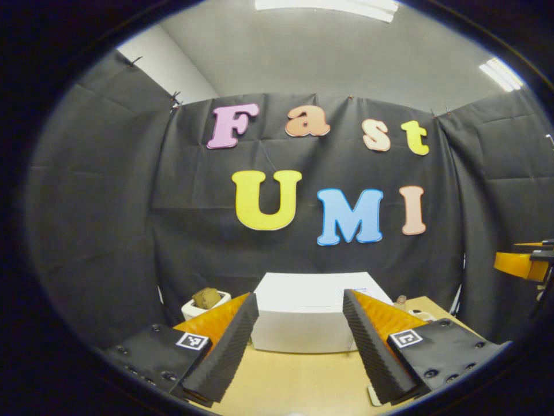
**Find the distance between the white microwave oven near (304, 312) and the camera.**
The camera is 43.2 centimetres from the white microwave oven near (304, 312).

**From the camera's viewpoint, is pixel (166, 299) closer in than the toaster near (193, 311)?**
no

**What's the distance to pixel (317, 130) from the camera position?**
97.7 centimetres.

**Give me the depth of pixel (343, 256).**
The camera is 87.9 centimetres from pixel (343, 256).

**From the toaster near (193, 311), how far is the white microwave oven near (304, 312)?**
41.3 centimetres or so.

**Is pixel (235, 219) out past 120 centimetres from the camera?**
no

